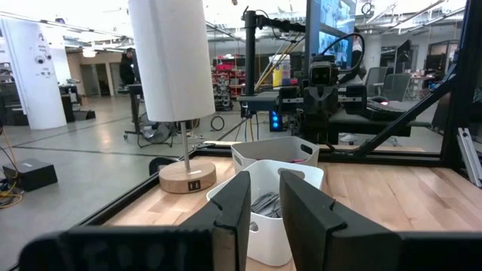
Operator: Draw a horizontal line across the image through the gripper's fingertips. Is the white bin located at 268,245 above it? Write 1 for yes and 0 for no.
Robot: 0
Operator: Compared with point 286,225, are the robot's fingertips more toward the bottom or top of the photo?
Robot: top
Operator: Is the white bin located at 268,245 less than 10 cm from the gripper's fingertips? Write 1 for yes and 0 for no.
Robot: 0
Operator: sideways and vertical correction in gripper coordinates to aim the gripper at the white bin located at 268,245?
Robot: right: 2.3 cm, then down: 18.8 cm
